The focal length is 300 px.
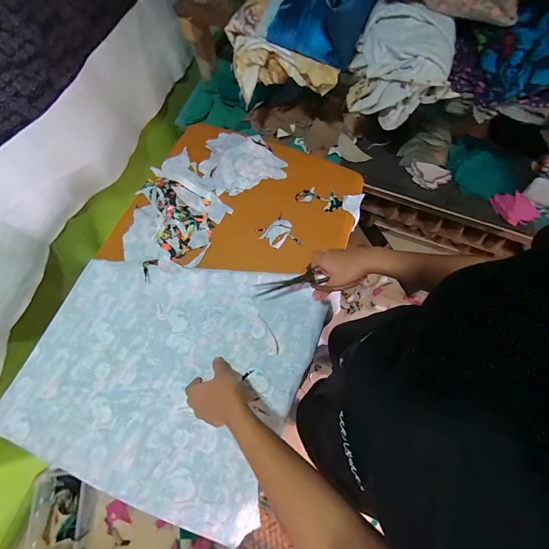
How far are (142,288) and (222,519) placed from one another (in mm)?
415

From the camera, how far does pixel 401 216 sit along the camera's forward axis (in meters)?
1.008

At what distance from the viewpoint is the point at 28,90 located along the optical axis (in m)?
0.573

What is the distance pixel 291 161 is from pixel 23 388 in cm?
69.5

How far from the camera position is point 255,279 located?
609mm

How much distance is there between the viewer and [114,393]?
57.7 centimetres

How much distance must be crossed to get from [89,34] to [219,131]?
0.312 metres

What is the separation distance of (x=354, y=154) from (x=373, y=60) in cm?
28.7

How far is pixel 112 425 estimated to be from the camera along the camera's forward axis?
55.9 centimetres

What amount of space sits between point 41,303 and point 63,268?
0.331 feet

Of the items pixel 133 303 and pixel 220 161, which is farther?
pixel 220 161

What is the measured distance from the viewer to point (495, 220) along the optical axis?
751mm

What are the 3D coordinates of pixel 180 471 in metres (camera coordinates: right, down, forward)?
(-0.148, 0.316, 0.529)

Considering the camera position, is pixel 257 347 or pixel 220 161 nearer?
pixel 257 347

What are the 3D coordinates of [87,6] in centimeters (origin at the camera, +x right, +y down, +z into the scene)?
(-37.7, -55.0, 60.9)

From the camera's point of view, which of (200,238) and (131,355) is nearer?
(131,355)

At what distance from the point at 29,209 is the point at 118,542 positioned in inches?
44.13

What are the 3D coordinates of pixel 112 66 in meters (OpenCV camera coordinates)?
(-0.382, -0.499, 0.718)

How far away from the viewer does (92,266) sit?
0.658 m

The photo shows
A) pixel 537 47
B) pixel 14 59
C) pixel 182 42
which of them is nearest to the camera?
pixel 537 47

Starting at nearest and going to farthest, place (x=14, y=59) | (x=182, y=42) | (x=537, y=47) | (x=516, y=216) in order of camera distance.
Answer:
(x=537, y=47), (x=14, y=59), (x=516, y=216), (x=182, y=42)

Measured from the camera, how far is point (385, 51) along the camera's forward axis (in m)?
0.534

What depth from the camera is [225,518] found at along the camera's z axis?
1.648ft
